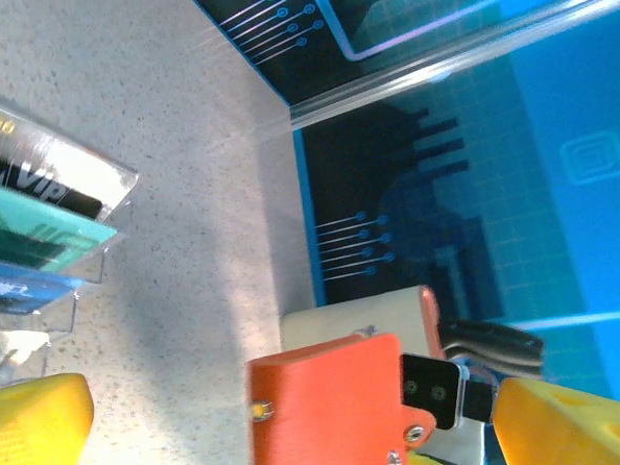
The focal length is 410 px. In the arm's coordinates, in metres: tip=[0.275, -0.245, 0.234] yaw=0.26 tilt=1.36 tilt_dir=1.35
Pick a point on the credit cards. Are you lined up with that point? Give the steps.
Credit cards: pixel (25, 209)
Spot straight below the gripper: left of the image
Offset right in the image ≈ -0.010 m (measured parallel to the ground, though from here the point appears right of the landing spot)
Offset up in the image ≈ 0.093 m
Image right, in the arm's axes = (cos(yaw), sin(yaw)) = (cos(0.26), sin(0.26)) = (0.966, 0.257)
Image up, in the arm's axes = (-sin(yaw), cos(yaw)) = (-0.257, 0.966)
Move = offset right × image right + offset up × image up = -0.010 × (0.966, 0.257) + 0.093 × (-0.257, 0.966) = (-0.034, 0.087) m
Target = tip + move = (0.275, -0.245) + (-0.034, 0.087) = (0.241, -0.158) m
Distance to move = √((-0.034)² + 0.087²) = 0.093 m
Lined up (within 0.02 m)? 0.093 ≥ 0.02, so no
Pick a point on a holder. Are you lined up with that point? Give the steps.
Holder: pixel (4, 348)
Spot straight below the gripper: left of the image
Offset right in the image ≈ 0.035 m
Offset up in the image ≈ 0.051 m
Image right, in the arm's axes = (cos(yaw), sin(yaw)) = (cos(0.26), sin(0.26)) = (0.966, 0.257)
Image up, in the arm's axes = (-sin(yaw), cos(yaw)) = (-0.257, 0.966)
Move = offset right × image right + offset up × image up = 0.035 × (0.966, 0.257) + 0.051 × (-0.257, 0.966) = (0.021, 0.058) m
Target = tip + move = (0.275, -0.245) + (0.021, 0.058) = (0.296, -0.187) m
Distance to move = √(0.021² + 0.058²) = 0.062 m
Lined up (within 0.02 m)? 0.062 ≥ 0.02, so no
